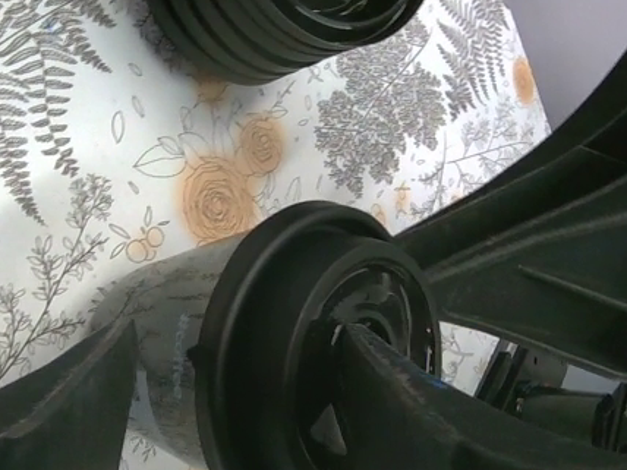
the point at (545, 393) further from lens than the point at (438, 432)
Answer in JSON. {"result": true}
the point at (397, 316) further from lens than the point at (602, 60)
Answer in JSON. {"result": false}
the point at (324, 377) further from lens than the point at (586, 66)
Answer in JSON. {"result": false}
